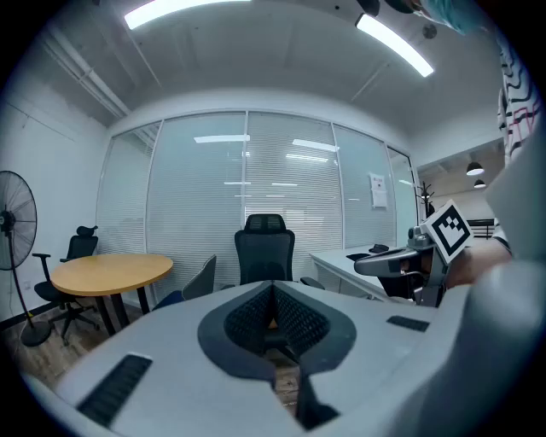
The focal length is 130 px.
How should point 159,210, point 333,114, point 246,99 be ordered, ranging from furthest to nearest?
1. point 333,114
2. point 246,99
3. point 159,210

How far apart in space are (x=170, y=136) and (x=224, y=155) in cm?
80.0

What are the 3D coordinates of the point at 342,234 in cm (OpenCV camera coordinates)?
(79.1, 18.8, 136.1)

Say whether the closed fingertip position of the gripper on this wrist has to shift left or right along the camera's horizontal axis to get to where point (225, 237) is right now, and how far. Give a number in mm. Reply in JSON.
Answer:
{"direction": "left", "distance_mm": 467}

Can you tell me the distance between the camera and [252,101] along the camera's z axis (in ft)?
4.30

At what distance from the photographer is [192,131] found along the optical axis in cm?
118.9

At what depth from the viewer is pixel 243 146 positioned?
4.154 ft

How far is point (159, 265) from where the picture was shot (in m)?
0.79

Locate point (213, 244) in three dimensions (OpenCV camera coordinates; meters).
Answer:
(-0.576, 0.259, 1.168)

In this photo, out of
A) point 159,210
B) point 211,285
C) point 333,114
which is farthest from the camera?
point 333,114

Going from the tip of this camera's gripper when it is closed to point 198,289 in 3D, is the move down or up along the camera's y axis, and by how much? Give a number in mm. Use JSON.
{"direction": "down", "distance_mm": 401}

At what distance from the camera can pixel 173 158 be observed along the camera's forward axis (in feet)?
3.74

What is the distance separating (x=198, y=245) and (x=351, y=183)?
1878 millimetres

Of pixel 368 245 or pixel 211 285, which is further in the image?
pixel 368 245

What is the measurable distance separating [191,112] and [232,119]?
557 millimetres

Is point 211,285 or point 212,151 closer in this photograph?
point 211,285

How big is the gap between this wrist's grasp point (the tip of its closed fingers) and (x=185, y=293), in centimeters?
84.2

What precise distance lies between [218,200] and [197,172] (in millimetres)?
383

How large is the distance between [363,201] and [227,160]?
1.68 metres

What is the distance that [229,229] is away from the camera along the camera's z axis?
1203 mm

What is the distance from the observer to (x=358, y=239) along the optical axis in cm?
139.5

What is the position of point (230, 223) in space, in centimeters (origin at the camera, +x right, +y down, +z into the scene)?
(-41.0, 5.2, 120.6)

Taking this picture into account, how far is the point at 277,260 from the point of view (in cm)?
107.0

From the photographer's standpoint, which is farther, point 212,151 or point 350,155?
point 350,155

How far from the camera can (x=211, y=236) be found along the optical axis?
1169mm

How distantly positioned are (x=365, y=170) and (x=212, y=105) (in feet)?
7.20

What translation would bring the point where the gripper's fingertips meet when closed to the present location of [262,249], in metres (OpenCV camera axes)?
(-0.102, 0.221, 0.977)
